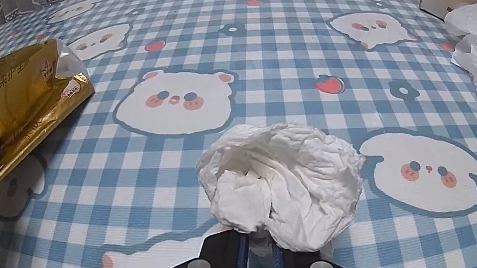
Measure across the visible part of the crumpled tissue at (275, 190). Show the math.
True size ≈ 4.4 cm
Edge pixels: (257, 237), (302, 125)
Apparent size = sqrt((302 - 257)^2 + (237 - 125)^2) = 121 px
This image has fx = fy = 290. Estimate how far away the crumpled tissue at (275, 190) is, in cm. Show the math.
Distance from the camera = focal length * true size / apparent size = 290 * 4.4 / 121 = 10.5 cm
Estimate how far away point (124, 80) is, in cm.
25.0
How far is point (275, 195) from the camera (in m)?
0.096
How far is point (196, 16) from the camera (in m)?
0.327
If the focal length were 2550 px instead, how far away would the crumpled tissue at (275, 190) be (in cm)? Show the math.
Distance from the camera = focal length * true size / apparent size = 2550 * 4.4 / 121 = 92.7 cm
